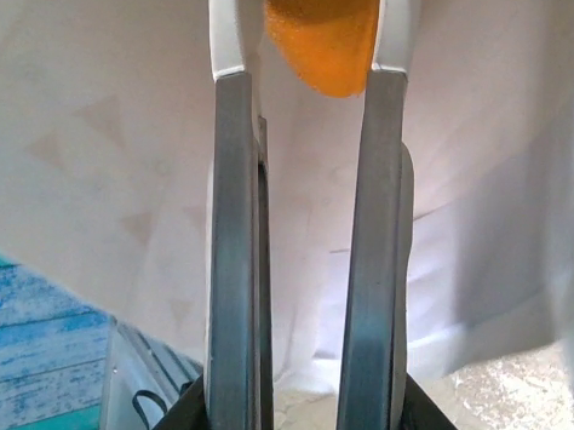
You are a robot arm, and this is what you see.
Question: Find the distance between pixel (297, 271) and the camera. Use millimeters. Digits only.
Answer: 317

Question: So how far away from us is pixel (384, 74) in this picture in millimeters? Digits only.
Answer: 87

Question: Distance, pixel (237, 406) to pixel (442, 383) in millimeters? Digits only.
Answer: 198

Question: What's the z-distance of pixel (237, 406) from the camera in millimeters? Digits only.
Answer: 72

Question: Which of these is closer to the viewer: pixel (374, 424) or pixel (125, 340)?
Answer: pixel (374, 424)

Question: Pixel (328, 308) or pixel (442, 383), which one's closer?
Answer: pixel (442, 383)

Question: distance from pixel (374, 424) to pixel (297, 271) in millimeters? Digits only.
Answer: 247

